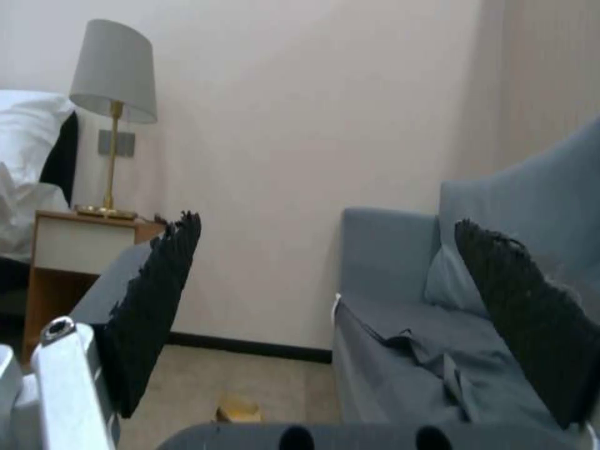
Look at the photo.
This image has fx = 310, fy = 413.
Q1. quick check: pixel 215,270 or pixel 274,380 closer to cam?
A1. Pixel 274,380

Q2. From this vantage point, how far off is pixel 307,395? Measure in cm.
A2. 119 centimetres

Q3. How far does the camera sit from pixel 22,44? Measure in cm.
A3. 152 centimetres

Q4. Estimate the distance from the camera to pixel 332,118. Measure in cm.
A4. 154 centimetres

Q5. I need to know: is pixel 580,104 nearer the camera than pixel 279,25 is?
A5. Yes

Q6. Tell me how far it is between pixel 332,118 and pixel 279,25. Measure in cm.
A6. 45 centimetres

